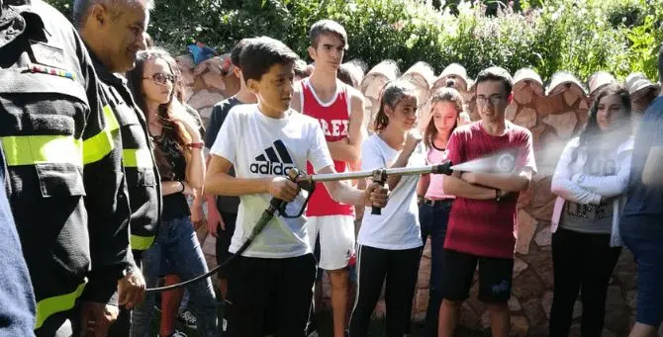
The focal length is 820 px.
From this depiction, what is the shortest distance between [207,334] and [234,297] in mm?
1175

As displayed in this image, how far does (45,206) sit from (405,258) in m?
3.03

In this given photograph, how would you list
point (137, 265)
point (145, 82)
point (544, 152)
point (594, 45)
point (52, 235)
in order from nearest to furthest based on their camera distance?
point (52, 235), point (137, 265), point (145, 82), point (544, 152), point (594, 45)

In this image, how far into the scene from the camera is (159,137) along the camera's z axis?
15.9ft

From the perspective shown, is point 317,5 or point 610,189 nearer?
point 610,189

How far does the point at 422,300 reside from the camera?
20.4 ft

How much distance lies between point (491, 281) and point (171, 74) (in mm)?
2245

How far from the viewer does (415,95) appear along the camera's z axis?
16.4ft

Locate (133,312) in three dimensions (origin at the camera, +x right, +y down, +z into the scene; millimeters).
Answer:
(-1170, 852, 4863)

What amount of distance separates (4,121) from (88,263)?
51 centimetres

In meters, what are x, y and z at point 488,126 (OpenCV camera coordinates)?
(0.95, -0.25, 5.01)

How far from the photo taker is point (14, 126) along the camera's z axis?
2059mm

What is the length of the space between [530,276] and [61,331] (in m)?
4.24

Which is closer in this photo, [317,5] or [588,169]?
[588,169]

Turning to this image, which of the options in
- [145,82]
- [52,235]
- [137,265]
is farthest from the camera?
[145,82]

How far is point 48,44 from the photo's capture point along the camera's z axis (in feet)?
7.38

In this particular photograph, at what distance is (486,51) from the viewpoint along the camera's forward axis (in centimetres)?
747

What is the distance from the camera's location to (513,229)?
16.2 ft

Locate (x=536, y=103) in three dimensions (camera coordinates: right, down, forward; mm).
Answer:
(1484, -472, 5961)

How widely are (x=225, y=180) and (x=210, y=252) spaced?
3.12 m

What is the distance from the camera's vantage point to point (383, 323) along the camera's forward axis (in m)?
6.15

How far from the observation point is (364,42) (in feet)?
25.1
